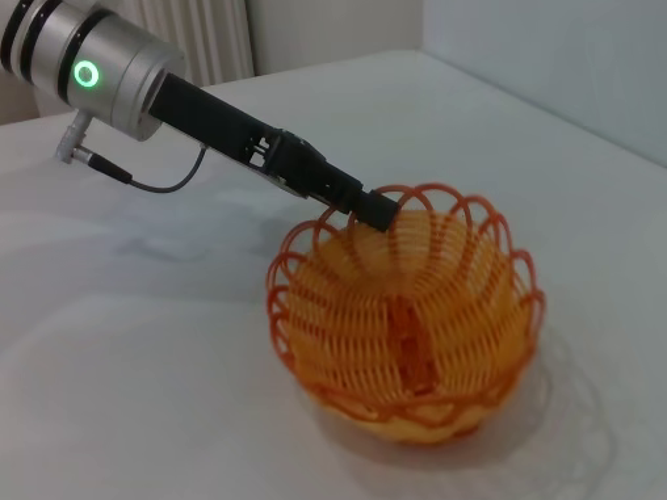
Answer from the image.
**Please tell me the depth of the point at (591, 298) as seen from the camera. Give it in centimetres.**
43.5 cm

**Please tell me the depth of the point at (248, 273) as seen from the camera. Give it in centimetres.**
48.0 cm

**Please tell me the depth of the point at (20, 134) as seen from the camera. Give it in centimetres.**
71.1 cm

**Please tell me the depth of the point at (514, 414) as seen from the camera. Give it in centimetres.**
36.0 cm

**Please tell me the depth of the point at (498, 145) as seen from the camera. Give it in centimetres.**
62.4 cm

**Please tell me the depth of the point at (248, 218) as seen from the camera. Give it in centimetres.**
54.4 cm

